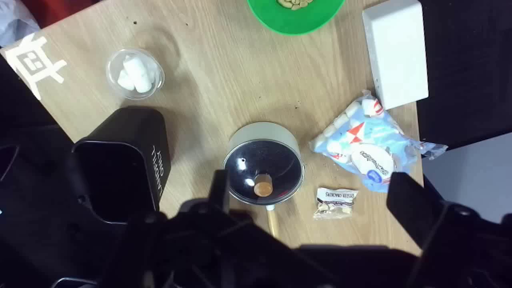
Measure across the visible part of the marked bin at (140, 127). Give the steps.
Physical size: about 18.8 cm
Edges: (73, 172), (170, 159)
Size in the image = sqrt((170 - 73)^2 + (172 - 159)^2) = 98 px
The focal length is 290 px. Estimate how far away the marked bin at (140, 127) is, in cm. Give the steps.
Depth = focal length * physical size / size in the image = 290 * 18.8 / 98 = 55.6 cm
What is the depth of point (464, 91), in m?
1.44
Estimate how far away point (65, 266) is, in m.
2.07
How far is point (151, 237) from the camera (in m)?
0.10
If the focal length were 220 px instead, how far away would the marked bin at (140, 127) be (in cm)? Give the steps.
Depth = focal length * physical size / size in the image = 220 * 18.8 / 98 = 42.2 cm
